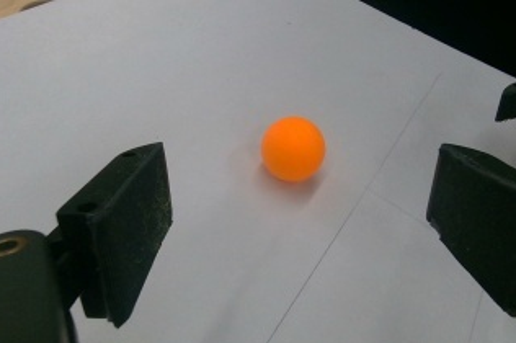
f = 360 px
> Before I pick it up, is the ball seen at [291, 147] wider than 6 centimetres? Yes or no?
No.
> what is distance of the ball seen at [291, 147] to the camera
Round it. Use a full sentence.
Along the camera's viewing axis, the ball seen at [291, 147] is 21 centimetres out.
